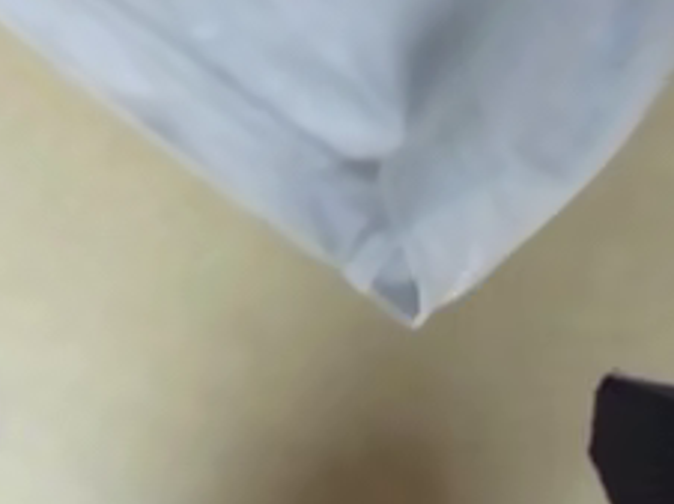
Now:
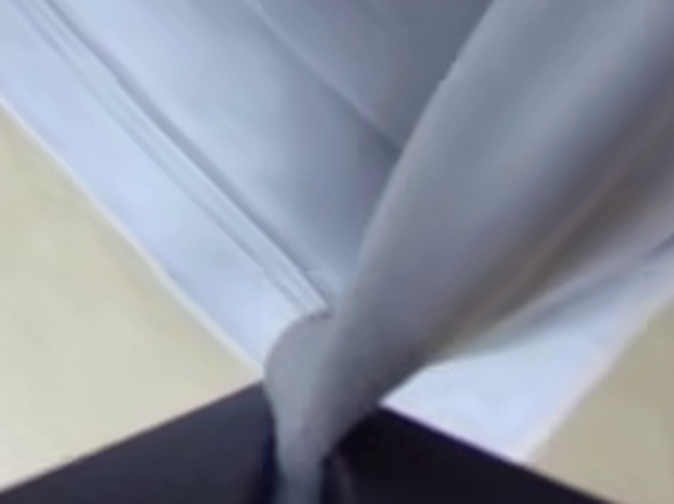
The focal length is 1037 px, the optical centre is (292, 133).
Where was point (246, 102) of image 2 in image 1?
out of view
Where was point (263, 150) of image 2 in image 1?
out of view
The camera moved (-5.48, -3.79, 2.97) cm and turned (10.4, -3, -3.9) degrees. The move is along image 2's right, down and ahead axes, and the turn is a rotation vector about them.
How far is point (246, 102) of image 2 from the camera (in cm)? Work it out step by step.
In image 1: out of view, so can't triangulate
Depth ≈ 16.4 cm
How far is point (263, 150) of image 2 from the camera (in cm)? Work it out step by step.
In image 1: out of view, so can't triangulate
Depth ≈ 16.4 cm
